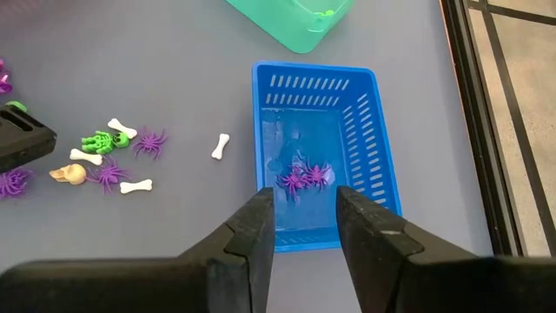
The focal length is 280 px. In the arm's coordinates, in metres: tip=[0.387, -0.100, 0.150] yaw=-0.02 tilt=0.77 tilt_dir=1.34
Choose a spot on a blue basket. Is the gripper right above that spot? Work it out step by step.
Blue basket: pixel (317, 109)
Going straight down, the gripper lands at: (254, 240)
Gap right in the picture: about 0.060 m
Gap up in the picture: about 0.132 m
Picture right, in the arm's axes = (cos(yaw), sin(yaw)) = (cos(-0.02), sin(-0.02)) = (1.000, -0.020)
Picture up, in the arm's axes = (-sin(yaw), cos(yaw)) = (0.020, 1.000)
Move = gap right * picture right + gap up * picture up = 0.060 * (1.000, -0.020) + 0.132 * (0.020, 1.000) = (0.063, 0.131) m
Target = tip + move = (0.387, -0.100) + (0.063, 0.131) = (0.450, 0.031) m
Length of the move = sqrt(0.063^2 + 0.131^2) = 0.145 m
Lined up (within 0.02 m)? 0.145 >= 0.02, so no
